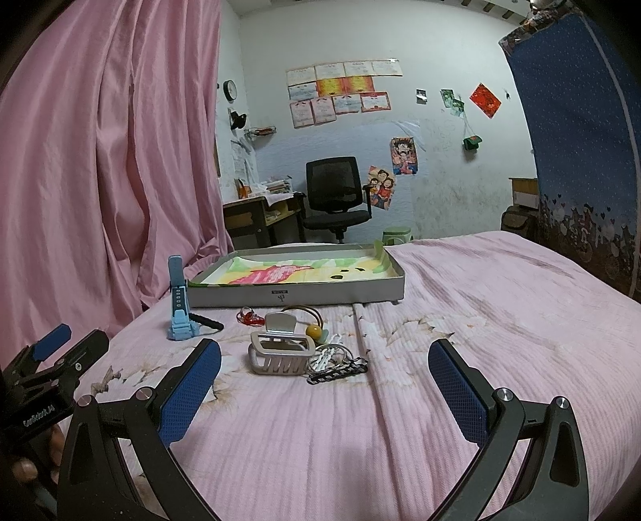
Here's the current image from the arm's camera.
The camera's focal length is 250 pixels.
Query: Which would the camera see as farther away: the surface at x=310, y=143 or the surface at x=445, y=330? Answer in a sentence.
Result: The surface at x=310, y=143 is more distant.
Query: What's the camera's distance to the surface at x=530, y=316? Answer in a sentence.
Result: That's 22cm.
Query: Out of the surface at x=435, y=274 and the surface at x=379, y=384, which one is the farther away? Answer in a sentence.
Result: The surface at x=435, y=274 is further away.
